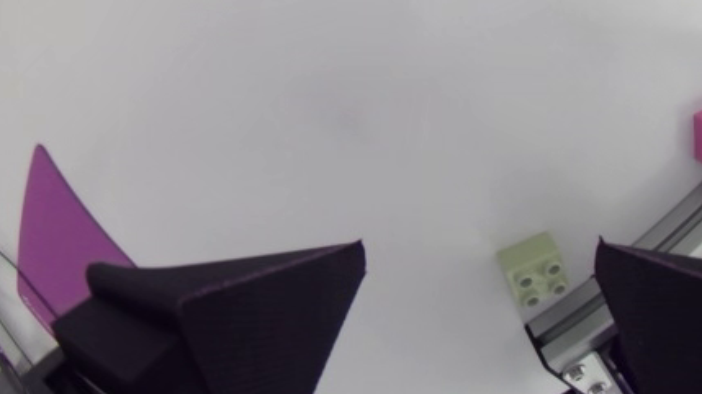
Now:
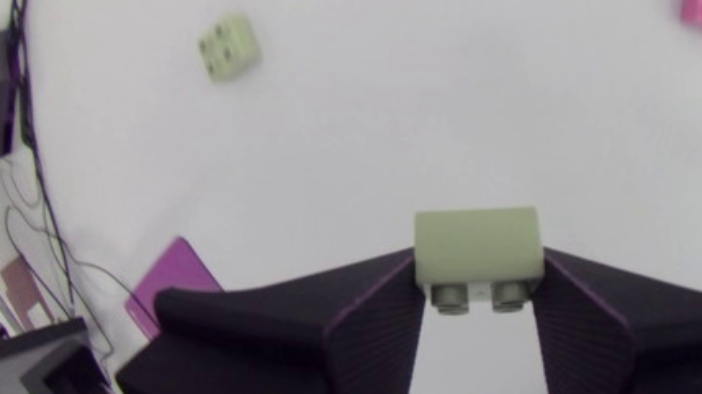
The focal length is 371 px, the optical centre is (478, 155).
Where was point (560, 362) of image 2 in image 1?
on the gripper
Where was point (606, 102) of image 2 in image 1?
out of view
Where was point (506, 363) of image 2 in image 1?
[446, 222]
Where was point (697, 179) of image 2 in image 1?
out of view
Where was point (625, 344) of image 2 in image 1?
on the gripper
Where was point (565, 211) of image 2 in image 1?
out of view
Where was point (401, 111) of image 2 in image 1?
out of view
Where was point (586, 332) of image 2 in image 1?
on the gripper
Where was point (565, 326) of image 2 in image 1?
on the gripper
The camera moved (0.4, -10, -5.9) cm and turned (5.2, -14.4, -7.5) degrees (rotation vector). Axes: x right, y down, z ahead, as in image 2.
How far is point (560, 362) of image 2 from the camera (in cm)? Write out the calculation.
Same point in image 1: it moves with the camera, so can't triangulate
Depth by eye ≈ 7.1 cm
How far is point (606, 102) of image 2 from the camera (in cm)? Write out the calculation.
Same point in image 1: out of view, so can't triangulate
Depth by eye ≈ 18.7 cm
